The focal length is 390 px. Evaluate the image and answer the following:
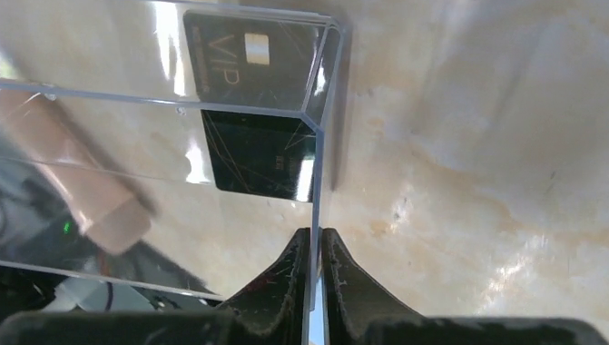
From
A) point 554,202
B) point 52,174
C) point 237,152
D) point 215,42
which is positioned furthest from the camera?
point 52,174

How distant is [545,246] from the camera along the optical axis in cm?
14.0

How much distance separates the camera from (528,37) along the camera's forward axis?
0.105 meters

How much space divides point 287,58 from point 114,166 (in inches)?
8.76

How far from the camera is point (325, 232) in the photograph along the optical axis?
0.133m

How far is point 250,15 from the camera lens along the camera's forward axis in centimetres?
15.6

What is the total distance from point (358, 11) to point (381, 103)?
0.111ft

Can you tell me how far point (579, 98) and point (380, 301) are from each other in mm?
83

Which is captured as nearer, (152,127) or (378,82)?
(378,82)

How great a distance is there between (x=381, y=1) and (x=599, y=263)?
0.118 meters

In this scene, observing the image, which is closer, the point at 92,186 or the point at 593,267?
the point at 593,267

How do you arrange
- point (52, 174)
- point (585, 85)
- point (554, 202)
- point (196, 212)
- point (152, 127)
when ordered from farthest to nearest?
1. point (52, 174)
2. point (196, 212)
3. point (152, 127)
4. point (554, 202)
5. point (585, 85)

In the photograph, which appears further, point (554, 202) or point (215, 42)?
point (215, 42)

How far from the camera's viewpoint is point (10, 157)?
31.1 cm

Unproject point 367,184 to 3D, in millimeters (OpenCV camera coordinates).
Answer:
(28, 6, 175)

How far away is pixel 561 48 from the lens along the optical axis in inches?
4.00

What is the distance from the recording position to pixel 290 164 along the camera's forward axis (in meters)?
0.189

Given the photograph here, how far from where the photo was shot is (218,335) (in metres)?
0.032

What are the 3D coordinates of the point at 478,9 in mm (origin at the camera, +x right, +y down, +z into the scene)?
(49, -46, 108)

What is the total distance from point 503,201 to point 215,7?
0.137 metres

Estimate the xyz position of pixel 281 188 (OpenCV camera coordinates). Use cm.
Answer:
(-1.1, 0.8, 20.4)

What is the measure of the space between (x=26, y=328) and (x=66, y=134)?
0.331 metres

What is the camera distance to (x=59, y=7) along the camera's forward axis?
23.1 centimetres
